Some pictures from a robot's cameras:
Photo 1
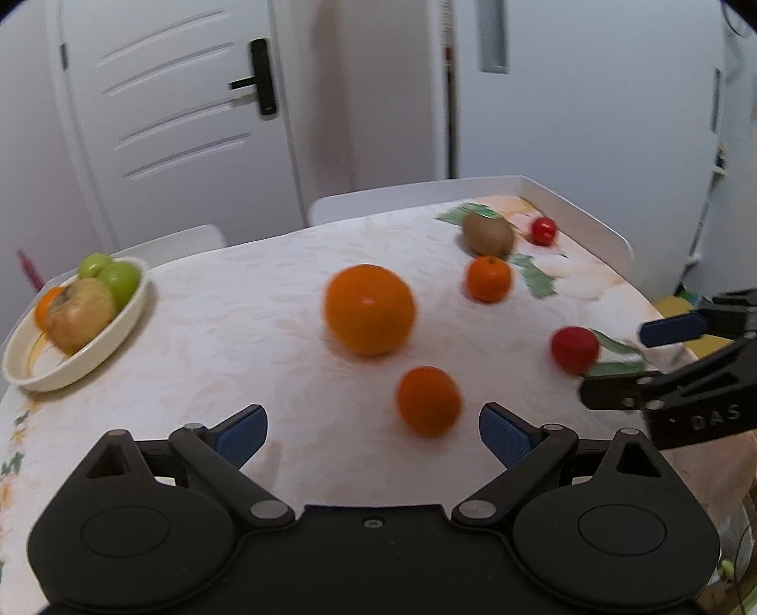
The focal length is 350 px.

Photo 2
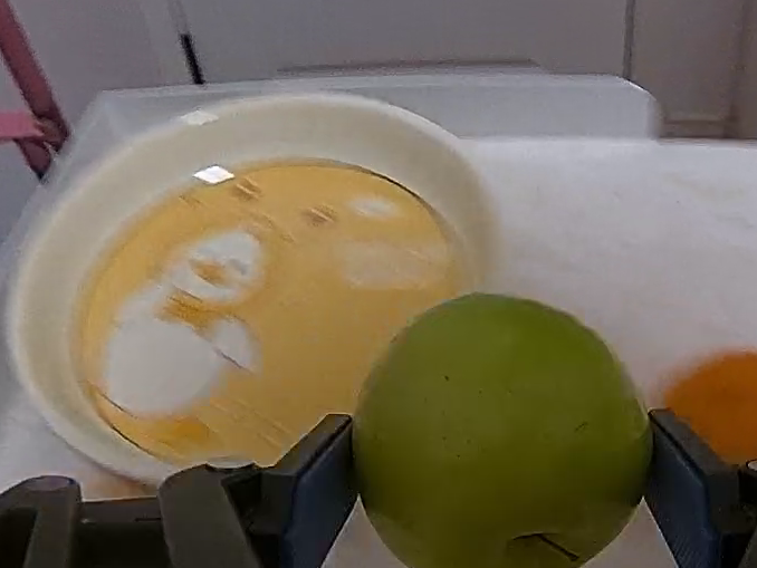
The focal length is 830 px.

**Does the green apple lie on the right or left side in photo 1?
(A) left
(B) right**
A

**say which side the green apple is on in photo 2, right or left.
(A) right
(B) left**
A

